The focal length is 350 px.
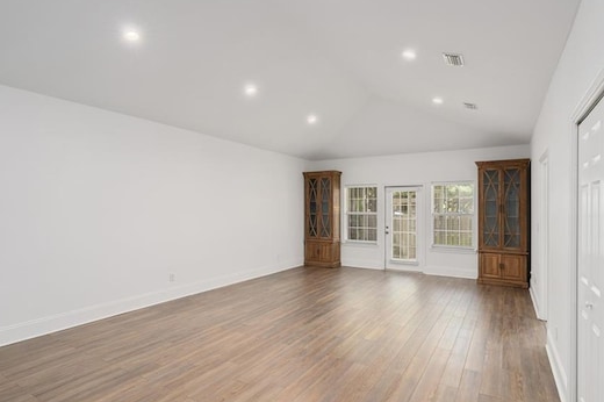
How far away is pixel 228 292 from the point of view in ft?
19.7

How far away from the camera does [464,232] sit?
721cm

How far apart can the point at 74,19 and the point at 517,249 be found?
715 centimetres

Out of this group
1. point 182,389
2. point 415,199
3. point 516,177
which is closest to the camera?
point 182,389

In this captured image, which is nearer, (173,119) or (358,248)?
(173,119)

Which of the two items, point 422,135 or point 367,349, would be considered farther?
point 422,135

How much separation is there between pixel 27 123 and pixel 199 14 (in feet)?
7.67

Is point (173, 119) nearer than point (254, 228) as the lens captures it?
Yes

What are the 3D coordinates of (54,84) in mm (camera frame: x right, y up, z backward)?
(-2796, 1316, -3951)

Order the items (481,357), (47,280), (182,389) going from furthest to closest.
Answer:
(47,280) > (481,357) > (182,389)

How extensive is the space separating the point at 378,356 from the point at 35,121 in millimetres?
4571

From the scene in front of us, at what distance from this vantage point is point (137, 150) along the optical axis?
5082mm

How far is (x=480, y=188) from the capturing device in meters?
6.63

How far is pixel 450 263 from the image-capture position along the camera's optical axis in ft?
23.9

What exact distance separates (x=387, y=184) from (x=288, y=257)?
2.93 m

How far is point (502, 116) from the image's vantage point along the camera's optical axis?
502cm

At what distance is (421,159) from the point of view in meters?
7.71

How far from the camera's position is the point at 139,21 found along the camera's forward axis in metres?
3.38

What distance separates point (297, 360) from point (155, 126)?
4.01 meters

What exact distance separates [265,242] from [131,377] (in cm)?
466

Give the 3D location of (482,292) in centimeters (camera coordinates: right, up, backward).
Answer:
(312, -157, -589)

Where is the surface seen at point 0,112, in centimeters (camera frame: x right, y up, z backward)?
(-321, 95, -374)

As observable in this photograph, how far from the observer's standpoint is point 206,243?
6146 mm
